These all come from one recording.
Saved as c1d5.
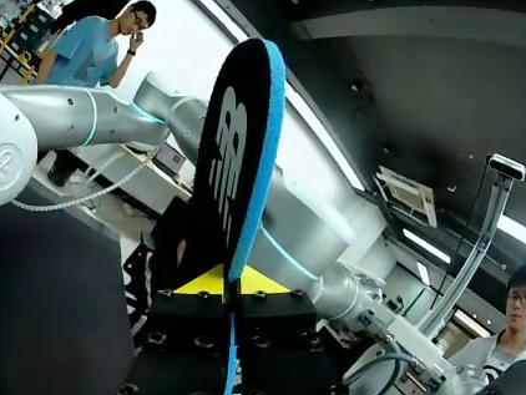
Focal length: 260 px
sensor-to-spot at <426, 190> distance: 2.98 m
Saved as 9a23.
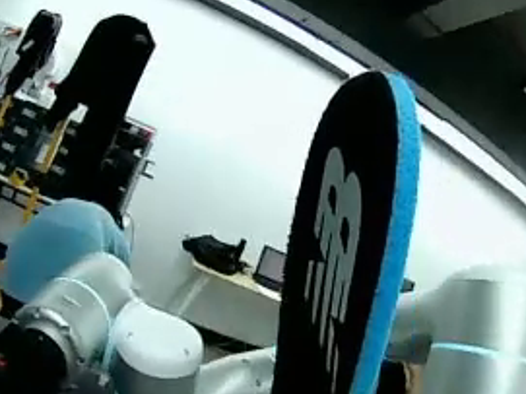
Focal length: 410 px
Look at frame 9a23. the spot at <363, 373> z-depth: 0.09 m
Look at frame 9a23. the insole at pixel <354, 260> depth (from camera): 0.10 m
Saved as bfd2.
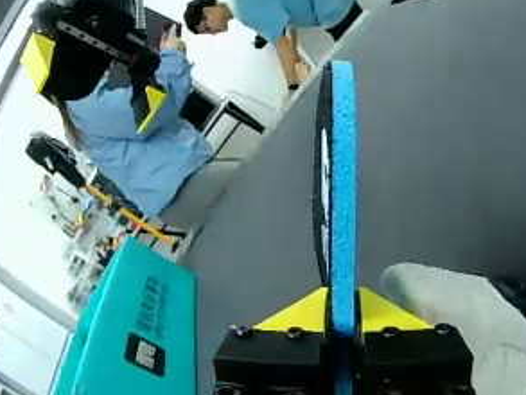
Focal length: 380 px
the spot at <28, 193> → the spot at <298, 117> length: 3.40 m
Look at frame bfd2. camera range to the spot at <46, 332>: 2.74 m
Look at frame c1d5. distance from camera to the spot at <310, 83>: 3.27 m
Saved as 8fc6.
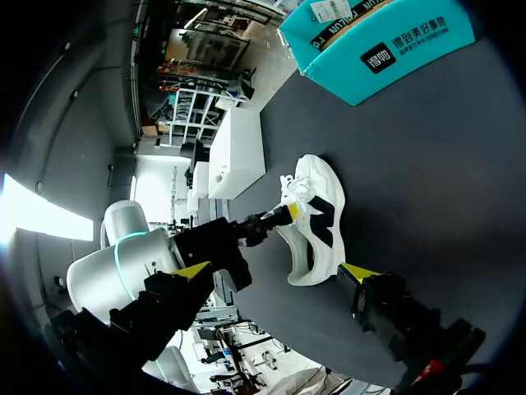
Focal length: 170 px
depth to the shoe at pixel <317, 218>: 0.33 m
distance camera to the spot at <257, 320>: 0.69 m
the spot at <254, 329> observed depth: 1.74 m
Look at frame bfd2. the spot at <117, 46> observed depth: 0.31 m
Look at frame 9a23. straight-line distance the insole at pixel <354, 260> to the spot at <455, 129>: 3.53 m
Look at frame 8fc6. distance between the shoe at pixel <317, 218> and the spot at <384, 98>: 0.29 m
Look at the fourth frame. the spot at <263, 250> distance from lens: 0.64 m
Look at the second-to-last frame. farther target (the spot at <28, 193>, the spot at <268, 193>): the spot at <28, 193>
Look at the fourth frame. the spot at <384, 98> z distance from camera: 0.25 m
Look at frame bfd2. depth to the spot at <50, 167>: 2.38 m
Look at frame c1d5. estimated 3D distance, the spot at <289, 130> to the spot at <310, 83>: 0.81 m
